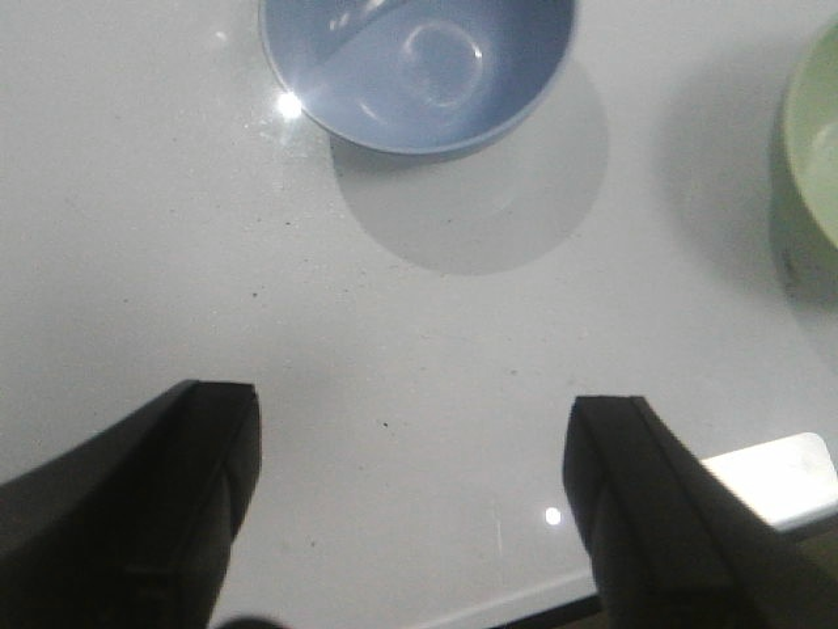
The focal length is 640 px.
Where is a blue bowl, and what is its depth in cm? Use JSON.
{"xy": [409, 77], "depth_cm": 31.7}
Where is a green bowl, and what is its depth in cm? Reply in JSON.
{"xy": [809, 110], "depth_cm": 28.8}
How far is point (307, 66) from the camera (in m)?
0.295
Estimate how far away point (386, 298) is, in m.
0.298
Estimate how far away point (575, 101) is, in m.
0.311
